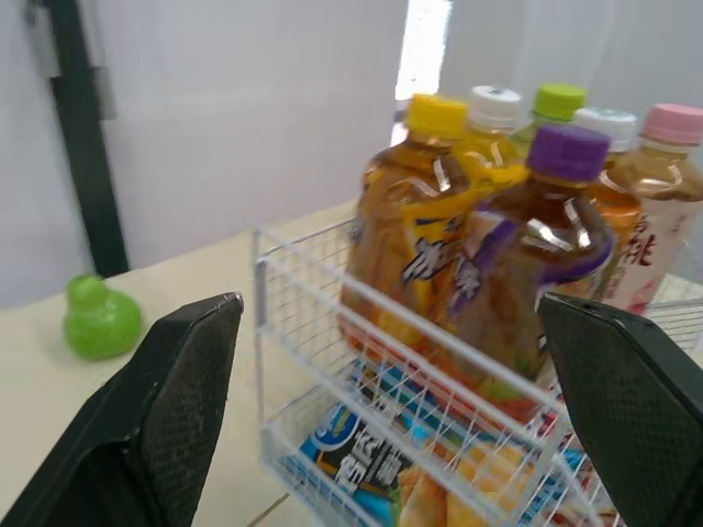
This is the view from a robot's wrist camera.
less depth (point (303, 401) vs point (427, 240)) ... point (427, 240)
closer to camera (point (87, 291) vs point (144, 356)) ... point (144, 356)
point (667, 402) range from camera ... 62 mm
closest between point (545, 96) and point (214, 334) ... point (214, 334)
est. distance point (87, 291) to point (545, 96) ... 427 mm
